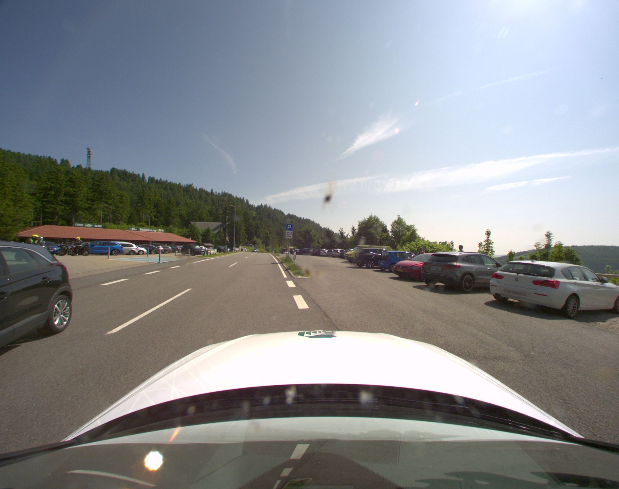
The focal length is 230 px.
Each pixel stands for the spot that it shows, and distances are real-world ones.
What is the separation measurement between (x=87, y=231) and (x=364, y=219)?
68989mm

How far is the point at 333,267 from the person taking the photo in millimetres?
18193

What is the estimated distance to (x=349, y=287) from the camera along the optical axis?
8.77 meters

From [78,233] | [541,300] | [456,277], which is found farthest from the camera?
[78,233]

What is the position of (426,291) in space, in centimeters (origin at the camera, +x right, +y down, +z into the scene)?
(417, 179, 859)

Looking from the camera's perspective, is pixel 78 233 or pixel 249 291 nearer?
pixel 249 291

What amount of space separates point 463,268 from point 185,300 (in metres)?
9.64

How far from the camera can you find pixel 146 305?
5.69 meters

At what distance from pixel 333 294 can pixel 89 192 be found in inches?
4265

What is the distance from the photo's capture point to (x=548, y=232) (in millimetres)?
14590

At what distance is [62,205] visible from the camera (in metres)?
73.1

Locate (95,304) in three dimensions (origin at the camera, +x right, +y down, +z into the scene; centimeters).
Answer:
(-560, 156, 595)

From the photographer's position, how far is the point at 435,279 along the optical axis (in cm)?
933

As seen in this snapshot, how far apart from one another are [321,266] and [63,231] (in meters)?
69.6

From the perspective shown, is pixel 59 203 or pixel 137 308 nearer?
pixel 137 308

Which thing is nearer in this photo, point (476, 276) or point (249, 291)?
point (249, 291)

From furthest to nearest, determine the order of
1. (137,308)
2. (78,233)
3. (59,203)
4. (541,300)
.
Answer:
(59,203) → (78,233) → (541,300) → (137,308)

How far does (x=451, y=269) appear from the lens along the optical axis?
8826mm

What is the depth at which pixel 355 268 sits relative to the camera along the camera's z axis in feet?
55.6

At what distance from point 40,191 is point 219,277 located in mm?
109547

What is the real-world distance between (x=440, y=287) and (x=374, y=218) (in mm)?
38258

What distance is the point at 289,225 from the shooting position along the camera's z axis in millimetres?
20006

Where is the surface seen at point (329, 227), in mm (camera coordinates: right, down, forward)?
(4836, -4863, 73263)
